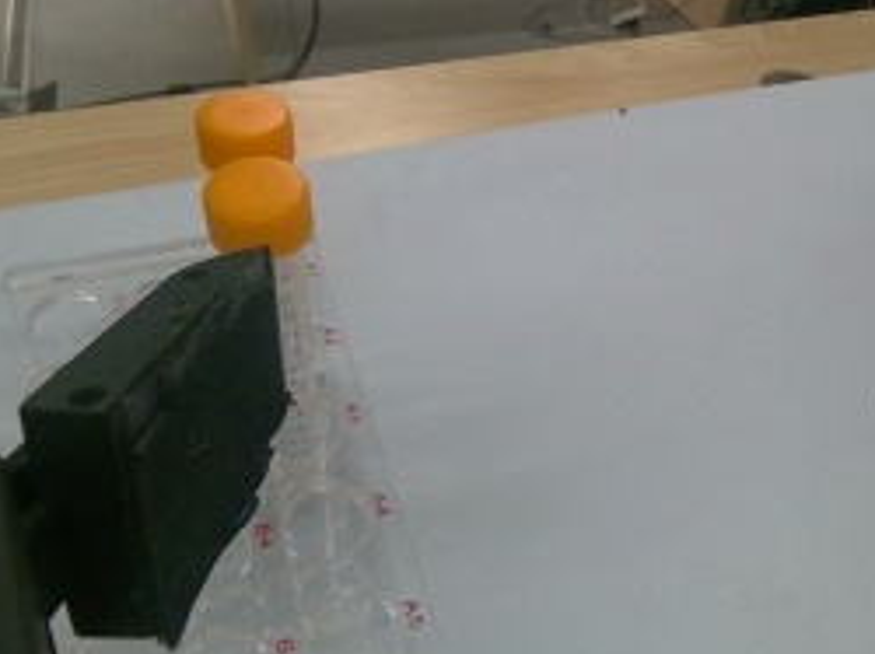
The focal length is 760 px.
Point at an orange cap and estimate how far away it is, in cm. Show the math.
Location: (257, 194)
Edges: (204, 206), (309, 206)
Size in pixels = 309 - 204 = 105 px
True size ~ 2.0 cm
Distance = focal length * true size / size in pixels = 760 * 2.0 / 105 = 14.5 cm
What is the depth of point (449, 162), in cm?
36.0
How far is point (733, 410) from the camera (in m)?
0.28
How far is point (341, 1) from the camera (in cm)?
190.3
